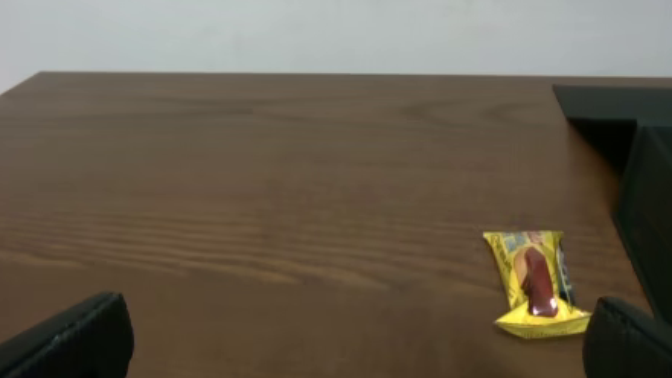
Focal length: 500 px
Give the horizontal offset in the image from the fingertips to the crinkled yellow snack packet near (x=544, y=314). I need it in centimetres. Best guess: 10.5 centimetres to the right.
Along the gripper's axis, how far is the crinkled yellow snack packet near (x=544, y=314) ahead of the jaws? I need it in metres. Roughly 0.132 metres ahead of the tips.
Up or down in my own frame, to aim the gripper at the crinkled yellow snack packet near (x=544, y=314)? Move the gripper down.
